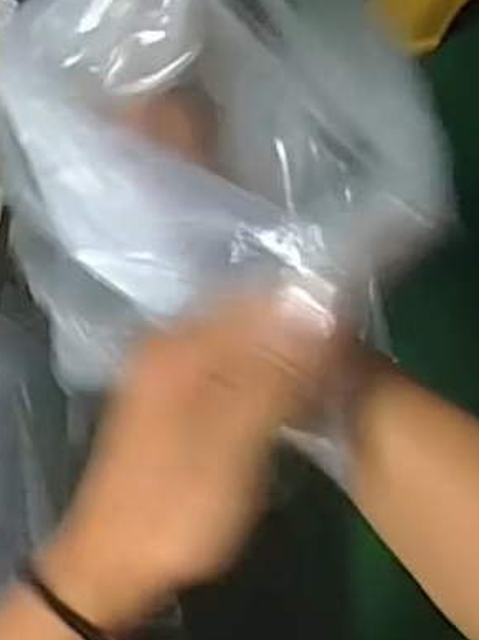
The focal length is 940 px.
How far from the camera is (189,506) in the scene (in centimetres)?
30.3

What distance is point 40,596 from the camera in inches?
12.33

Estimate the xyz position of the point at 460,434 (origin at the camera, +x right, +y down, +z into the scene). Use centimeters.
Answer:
(8.8, 4.6, 38.1)

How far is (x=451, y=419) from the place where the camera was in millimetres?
387

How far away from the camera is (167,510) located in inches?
12.04

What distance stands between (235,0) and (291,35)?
1.22 inches

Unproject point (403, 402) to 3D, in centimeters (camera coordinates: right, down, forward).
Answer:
(6.7, 3.5, 39.2)

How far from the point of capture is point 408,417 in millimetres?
386

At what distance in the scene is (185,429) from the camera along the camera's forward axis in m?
0.306

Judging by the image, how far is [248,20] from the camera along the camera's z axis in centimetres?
38.3

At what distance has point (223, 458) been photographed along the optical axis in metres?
0.304

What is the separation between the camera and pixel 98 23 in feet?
1.430

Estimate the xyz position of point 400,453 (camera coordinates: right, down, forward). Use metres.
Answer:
(0.065, 0.055, 0.386)
